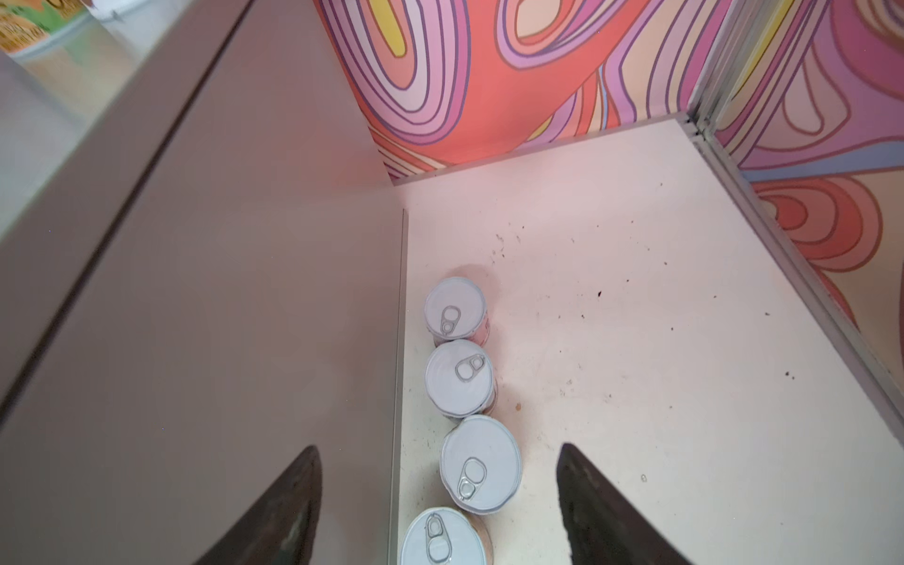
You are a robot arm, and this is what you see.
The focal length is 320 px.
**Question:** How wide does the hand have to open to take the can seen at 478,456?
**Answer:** 7.5 cm

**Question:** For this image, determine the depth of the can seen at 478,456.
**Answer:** 29.5 cm

